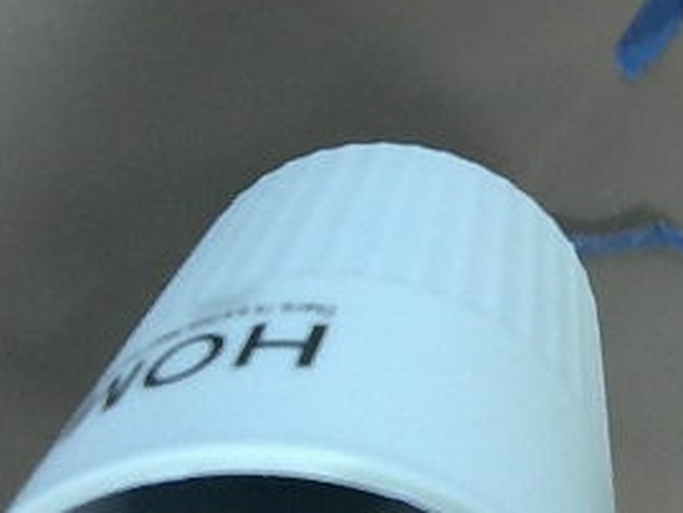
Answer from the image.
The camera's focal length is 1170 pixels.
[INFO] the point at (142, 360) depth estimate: 6 inches
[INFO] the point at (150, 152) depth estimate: 9 inches
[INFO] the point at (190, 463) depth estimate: 5 inches
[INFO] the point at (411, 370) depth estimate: 6 inches
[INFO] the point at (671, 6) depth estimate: 8 inches
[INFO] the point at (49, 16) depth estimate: 9 inches
